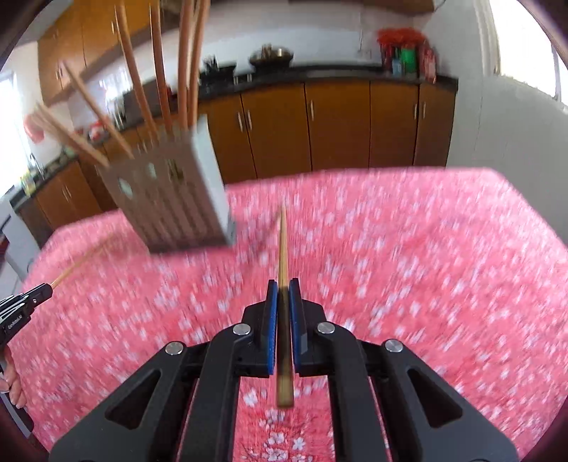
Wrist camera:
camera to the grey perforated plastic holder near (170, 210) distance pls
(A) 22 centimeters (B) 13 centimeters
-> (A) 22 centimeters
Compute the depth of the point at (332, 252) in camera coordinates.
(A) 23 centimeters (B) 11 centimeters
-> (A) 23 centimeters
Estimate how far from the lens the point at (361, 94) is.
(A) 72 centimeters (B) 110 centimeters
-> (B) 110 centimeters
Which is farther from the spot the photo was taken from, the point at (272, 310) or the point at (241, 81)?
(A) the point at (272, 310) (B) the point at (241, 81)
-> (B) the point at (241, 81)
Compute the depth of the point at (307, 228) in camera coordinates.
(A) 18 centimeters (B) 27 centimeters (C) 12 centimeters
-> (B) 27 centimeters
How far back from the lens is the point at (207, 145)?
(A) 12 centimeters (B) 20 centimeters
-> (B) 20 centimeters
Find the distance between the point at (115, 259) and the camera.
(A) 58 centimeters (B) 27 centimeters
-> (B) 27 centimeters
